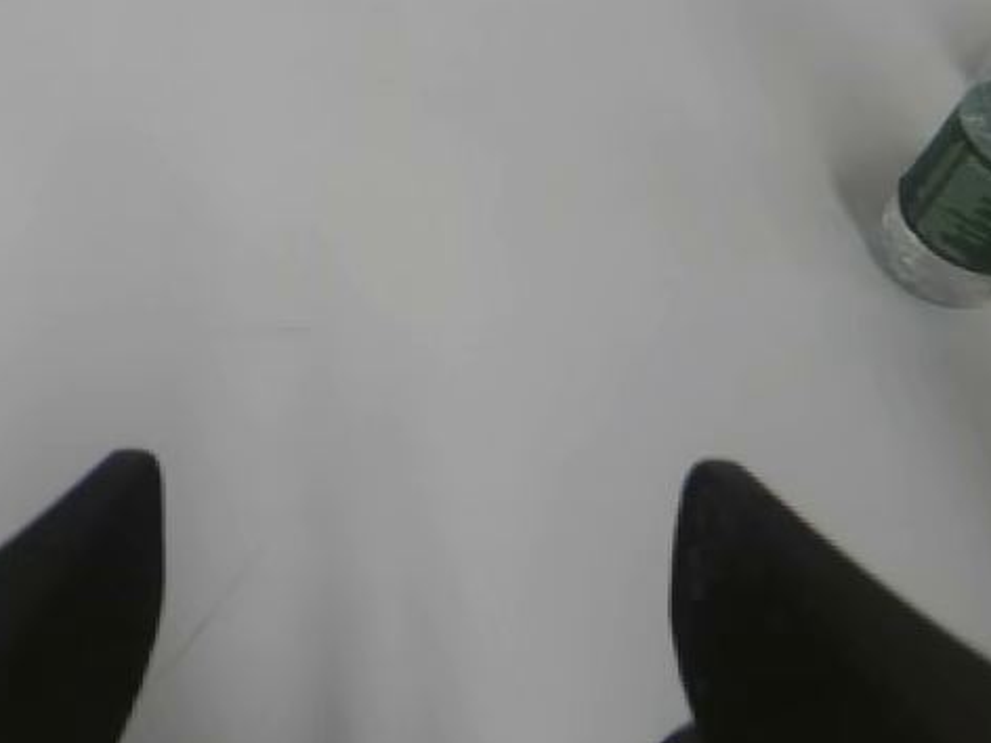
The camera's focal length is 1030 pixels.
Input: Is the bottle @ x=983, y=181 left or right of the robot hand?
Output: right
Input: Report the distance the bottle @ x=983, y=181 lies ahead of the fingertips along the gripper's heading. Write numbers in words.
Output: twenty-three centimetres
